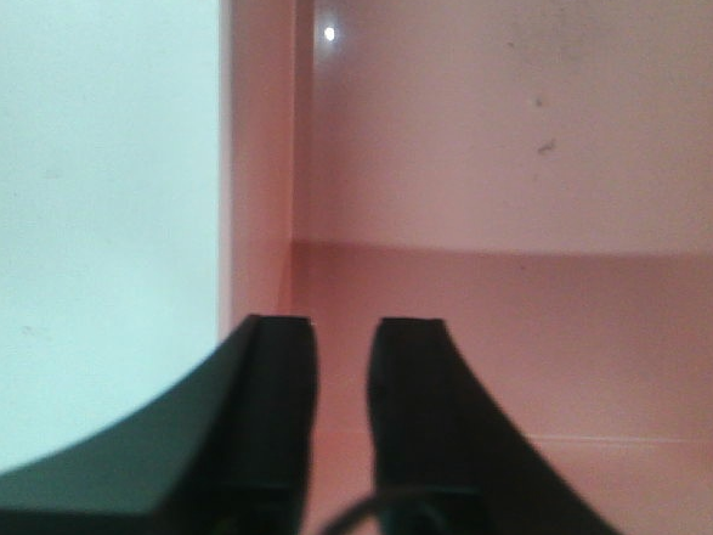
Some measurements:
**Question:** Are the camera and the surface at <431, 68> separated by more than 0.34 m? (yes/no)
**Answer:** no

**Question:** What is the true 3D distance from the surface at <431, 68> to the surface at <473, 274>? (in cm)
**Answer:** 8.8 cm

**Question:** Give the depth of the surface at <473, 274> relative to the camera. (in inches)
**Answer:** 10.3 in

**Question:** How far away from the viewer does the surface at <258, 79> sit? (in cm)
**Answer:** 21.9 cm

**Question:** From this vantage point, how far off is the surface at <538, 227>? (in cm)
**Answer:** 25.6 cm

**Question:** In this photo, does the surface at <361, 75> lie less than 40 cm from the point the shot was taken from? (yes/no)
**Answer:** yes

